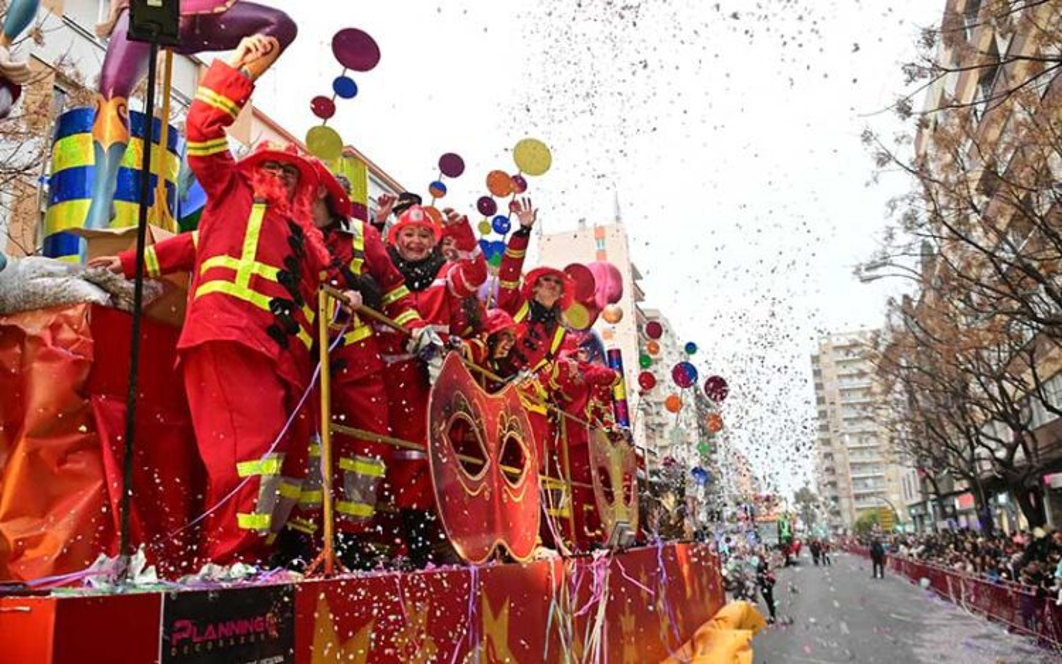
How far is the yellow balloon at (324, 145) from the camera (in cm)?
513.7
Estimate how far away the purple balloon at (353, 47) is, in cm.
516.8
